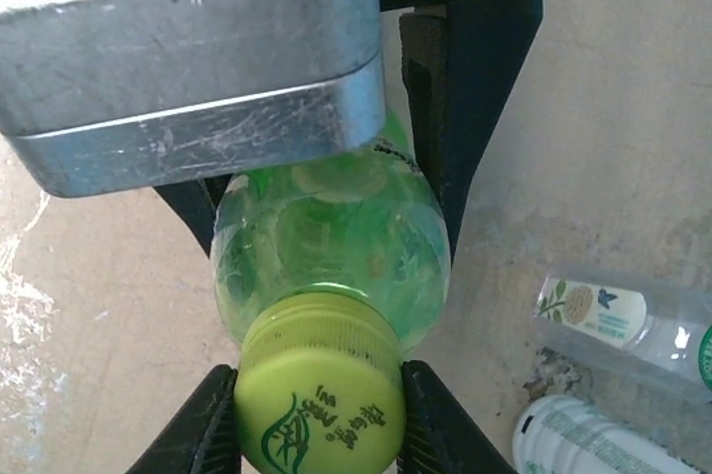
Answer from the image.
Which side of the white bottle @ (655, 331) do I put my fingers on to slide it farther from the gripper, right or left, in the camera view?
left
If a robot mixed up left and right and fetched what it thought was the left one of the white bottle @ (655, 331) and the round yellow-green plastic screw cap @ (317, 395) in this image, which would it bring, the white bottle @ (655, 331) or the round yellow-green plastic screw cap @ (317, 395)?
the white bottle
To make 'the round yellow-green plastic screw cap @ (317, 395) is ___ the camera than the white bottle @ (655, 331)' true, which would you put in the blank, closer to or farther from?
closer to
Which direction should the white bottle @ (655, 331) be pushed, away from the camera or toward the camera, so it ends up the same distance from the lens as the round yellow-green plastic screw cap @ (317, 395)?
toward the camera
